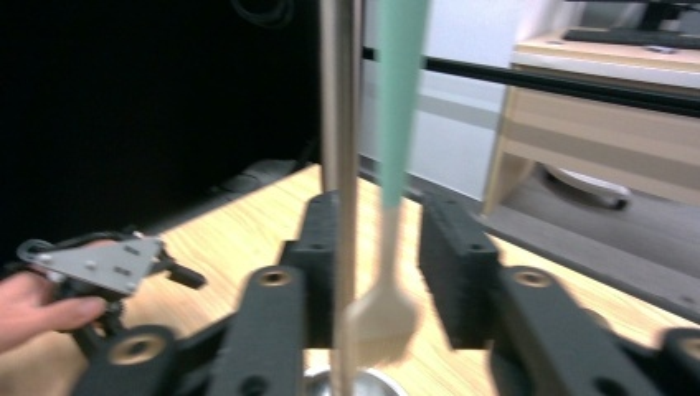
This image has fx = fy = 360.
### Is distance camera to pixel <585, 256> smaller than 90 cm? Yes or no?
No

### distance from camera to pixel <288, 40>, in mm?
It's about 1658 mm away.

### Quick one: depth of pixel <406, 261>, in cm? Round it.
52 cm from the camera.

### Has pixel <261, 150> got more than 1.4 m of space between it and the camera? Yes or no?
Yes

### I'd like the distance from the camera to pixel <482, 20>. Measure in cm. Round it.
Close to 133 cm.

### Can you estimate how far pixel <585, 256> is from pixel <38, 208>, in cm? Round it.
About 196 cm apart.

